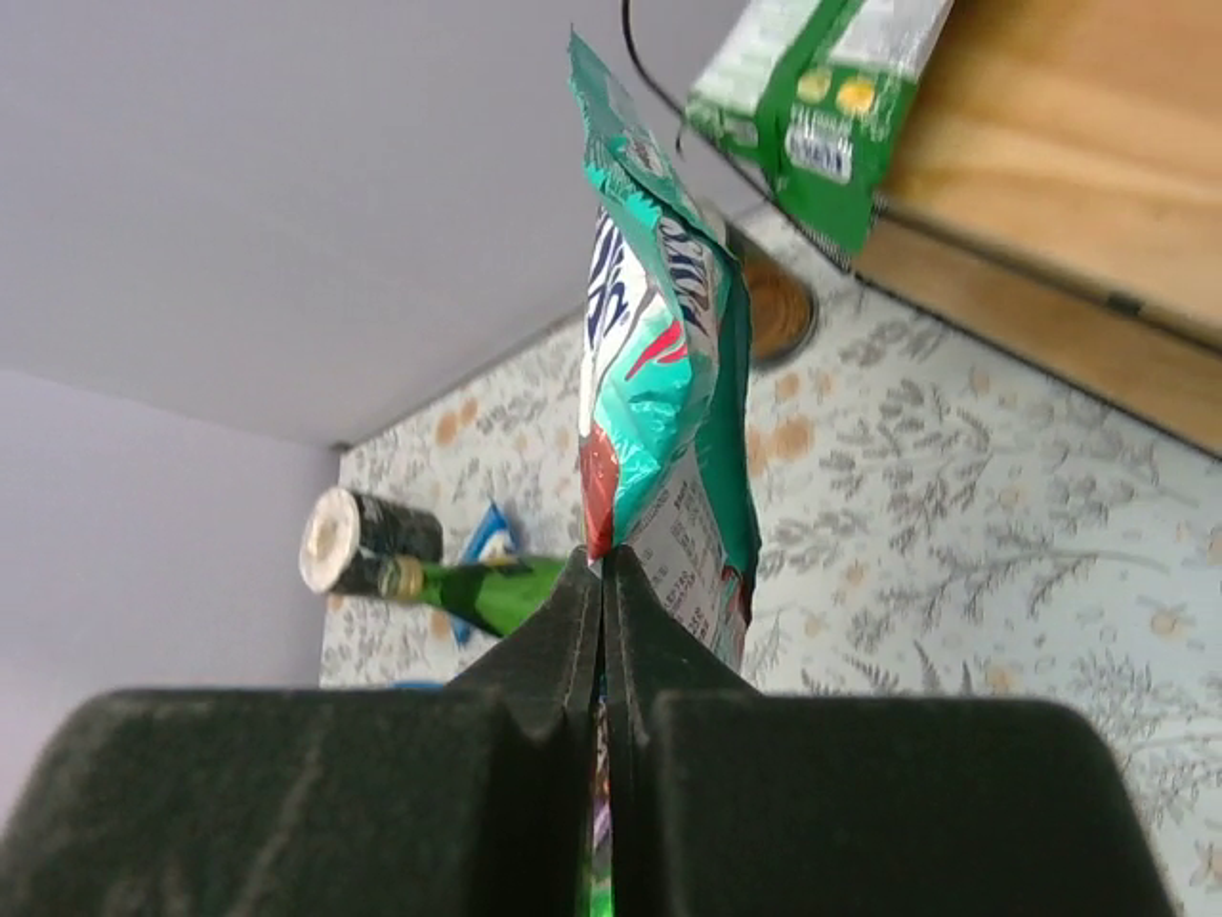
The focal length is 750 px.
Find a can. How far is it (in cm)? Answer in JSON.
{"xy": [354, 530], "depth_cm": 68.5}
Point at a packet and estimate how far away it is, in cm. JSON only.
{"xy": [804, 94], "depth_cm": 29.6}
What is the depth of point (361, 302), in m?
0.696
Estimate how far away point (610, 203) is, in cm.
14.2
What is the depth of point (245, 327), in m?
0.724
